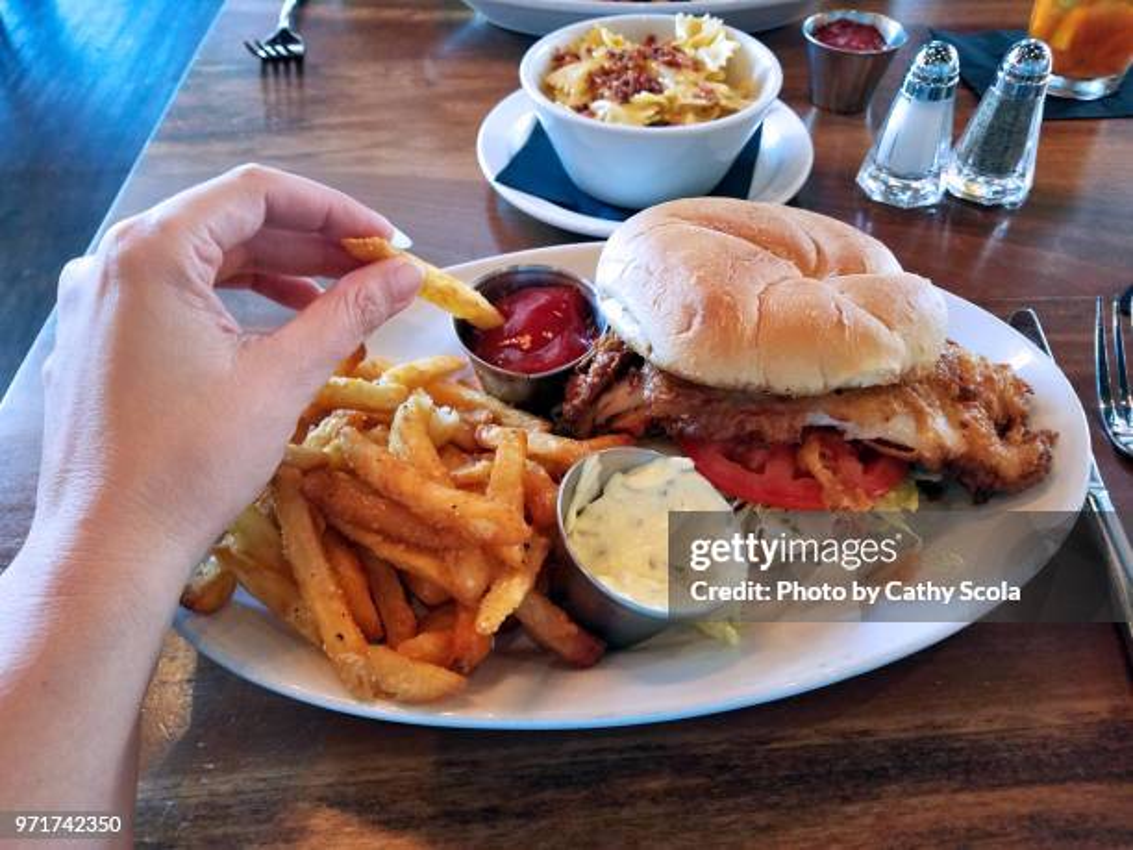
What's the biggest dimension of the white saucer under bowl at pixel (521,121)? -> 0.173 m
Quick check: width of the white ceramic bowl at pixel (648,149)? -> 0.101 m
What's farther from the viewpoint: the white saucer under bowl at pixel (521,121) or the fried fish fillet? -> The white saucer under bowl
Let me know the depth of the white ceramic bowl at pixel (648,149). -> 0.513 m
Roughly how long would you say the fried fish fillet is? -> 0.179 m
